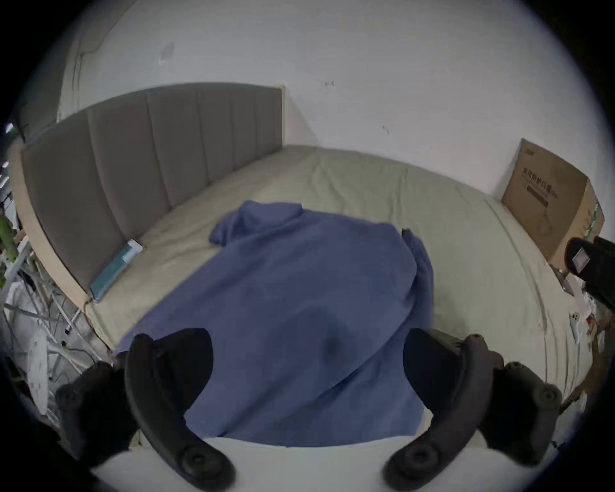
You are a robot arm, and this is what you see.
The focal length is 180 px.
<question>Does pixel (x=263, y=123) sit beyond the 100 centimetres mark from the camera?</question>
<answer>no</answer>
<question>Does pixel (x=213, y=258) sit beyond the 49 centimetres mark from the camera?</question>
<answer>no</answer>
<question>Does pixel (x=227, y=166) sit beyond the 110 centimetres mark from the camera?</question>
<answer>no</answer>
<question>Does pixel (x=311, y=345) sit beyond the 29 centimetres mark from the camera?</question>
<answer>no</answer>
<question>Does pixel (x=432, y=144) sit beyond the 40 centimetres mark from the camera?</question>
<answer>yes</answer>
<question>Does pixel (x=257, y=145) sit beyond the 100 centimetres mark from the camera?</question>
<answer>no</answer>
